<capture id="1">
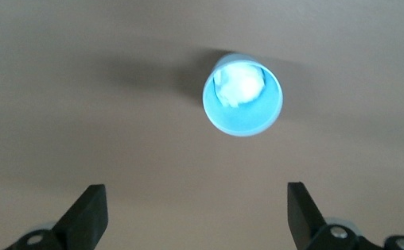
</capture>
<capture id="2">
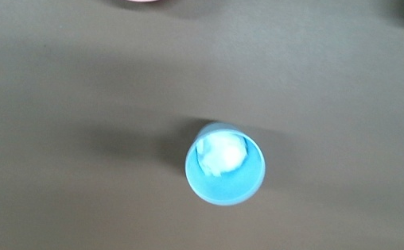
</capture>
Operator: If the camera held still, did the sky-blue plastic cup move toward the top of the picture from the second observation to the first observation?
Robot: yes
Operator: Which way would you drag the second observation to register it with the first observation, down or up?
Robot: up
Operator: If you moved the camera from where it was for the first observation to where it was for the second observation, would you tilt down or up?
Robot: up
